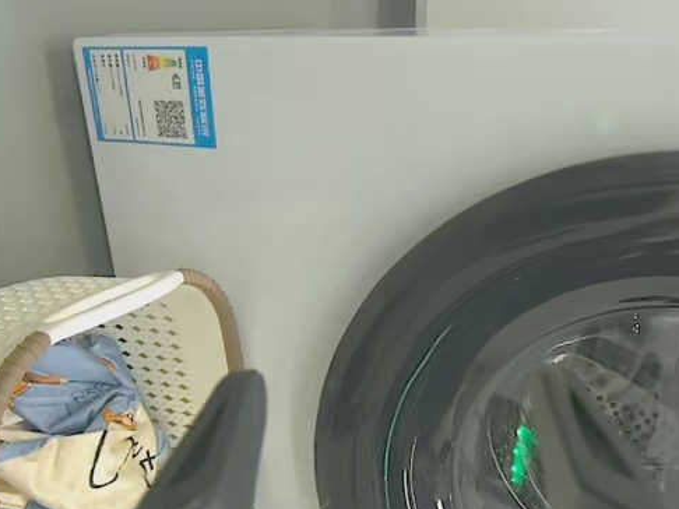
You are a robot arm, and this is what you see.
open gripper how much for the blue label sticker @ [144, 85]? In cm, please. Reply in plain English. Approximately 6.3 cm.
